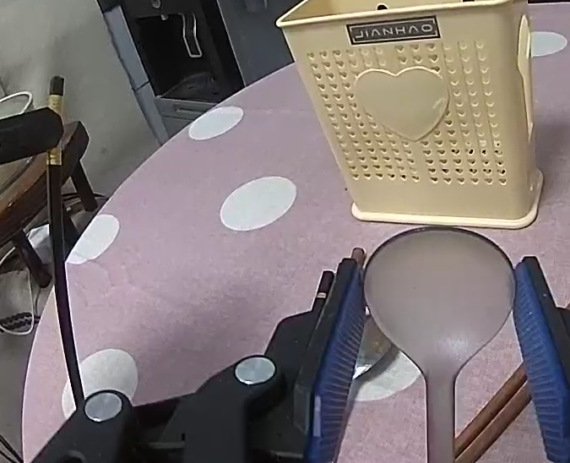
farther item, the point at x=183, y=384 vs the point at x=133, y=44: the point at x=133, y=44
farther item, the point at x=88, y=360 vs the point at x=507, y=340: the point at x=88, y=360
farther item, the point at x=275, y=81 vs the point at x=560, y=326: the point at x=275, y=81
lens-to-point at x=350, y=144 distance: 0.333 meters
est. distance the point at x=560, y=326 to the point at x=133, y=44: 1.239 meters
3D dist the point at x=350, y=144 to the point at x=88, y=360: 0.253 meters
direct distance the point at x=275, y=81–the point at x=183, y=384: 0.425 meters
